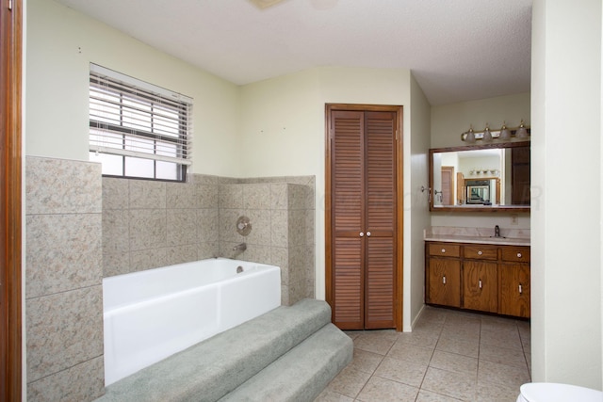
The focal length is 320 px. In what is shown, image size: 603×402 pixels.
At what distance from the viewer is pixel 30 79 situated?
1912 mm

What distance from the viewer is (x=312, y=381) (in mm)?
1998

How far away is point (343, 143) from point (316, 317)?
158 centimetres

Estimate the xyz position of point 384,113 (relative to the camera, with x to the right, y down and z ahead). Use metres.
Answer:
(0.80, -0.84, 3.09)

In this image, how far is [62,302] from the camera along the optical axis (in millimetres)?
1384

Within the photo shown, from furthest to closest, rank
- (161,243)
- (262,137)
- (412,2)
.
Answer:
1. (262,137)
2. (161,243)
3. (412,2)

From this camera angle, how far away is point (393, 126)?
122 inches

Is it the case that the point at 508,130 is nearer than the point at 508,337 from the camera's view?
No

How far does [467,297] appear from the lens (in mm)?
3588

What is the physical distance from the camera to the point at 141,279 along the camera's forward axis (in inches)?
98.7

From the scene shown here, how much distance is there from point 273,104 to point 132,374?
2.56m

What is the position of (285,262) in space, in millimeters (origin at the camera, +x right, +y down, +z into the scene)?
(-141, 525, 2773)

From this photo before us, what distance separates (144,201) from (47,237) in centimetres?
123

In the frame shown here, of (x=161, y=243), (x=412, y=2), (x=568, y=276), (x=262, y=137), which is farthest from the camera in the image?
(x=262, y=137)

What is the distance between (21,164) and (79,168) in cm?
29

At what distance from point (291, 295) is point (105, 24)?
8.19 ft

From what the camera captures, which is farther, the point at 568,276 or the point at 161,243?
the point at 161,243

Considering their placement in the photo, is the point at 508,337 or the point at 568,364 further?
the point at 508,337

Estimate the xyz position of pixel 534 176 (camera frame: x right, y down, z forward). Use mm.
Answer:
(1446, -152, 2006)

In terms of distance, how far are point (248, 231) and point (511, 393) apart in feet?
7.45

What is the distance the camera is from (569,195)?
1667 mm

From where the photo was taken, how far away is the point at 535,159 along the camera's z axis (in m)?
1.97

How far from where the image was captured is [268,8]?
213 cm
